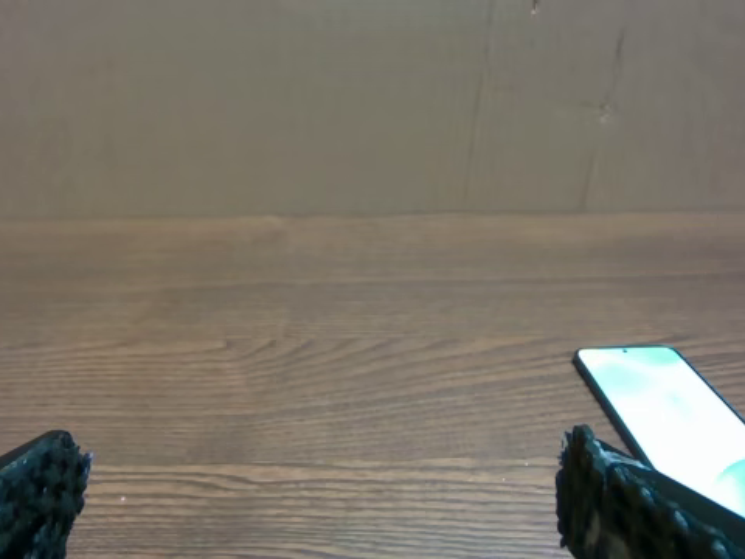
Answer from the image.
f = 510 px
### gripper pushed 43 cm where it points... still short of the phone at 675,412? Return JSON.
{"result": false}

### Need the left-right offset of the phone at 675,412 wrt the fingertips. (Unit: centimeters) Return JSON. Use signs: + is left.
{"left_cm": -22.3}

